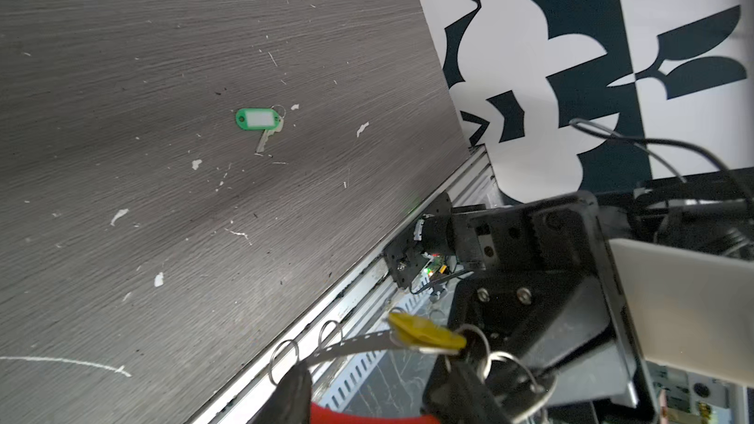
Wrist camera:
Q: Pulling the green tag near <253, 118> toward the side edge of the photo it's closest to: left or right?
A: left
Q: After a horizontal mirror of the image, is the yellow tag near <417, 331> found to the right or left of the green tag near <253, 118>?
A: left
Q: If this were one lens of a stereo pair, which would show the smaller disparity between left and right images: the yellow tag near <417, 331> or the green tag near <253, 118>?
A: the green tag
